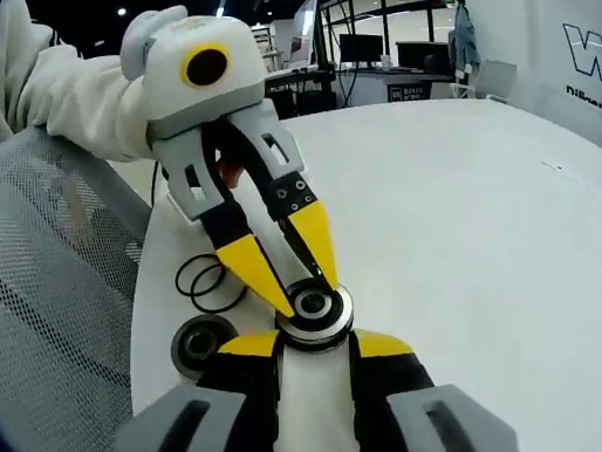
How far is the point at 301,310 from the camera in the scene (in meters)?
0.124

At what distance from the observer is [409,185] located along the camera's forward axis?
24.4 cm

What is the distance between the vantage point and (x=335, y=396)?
0.101 m

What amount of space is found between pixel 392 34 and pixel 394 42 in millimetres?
149

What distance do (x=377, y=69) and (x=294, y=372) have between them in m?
2.492

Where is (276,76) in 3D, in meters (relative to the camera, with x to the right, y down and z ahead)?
(-0.069, -0.410, 0.595)

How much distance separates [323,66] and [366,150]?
0.488 metres

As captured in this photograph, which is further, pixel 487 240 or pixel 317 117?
pixel 317 117

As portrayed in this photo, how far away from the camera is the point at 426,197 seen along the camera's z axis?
222 millimetres

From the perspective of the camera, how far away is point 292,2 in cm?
315.4

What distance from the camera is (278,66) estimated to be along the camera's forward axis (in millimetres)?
3435

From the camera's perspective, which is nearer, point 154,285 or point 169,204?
point 154,285

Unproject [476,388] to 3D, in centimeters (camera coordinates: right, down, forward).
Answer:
(8.9, 8.5, 8.3)

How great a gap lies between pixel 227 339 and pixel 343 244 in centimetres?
11.1

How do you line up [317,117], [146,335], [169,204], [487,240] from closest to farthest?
[146,335] < [487,240] < [169,204] < [317,117]

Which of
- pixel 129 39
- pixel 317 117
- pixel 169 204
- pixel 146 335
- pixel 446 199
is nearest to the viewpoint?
pixel 129 39

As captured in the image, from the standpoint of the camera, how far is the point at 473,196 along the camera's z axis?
0.696ft

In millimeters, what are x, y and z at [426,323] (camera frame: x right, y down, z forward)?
(72, 57, 123)

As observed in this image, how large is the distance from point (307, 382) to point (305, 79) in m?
0.729

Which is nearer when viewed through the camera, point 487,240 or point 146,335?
point 146,335

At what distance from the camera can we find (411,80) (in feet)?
5.590

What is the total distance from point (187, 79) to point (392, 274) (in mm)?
171

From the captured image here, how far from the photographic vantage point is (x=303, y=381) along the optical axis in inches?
4.31
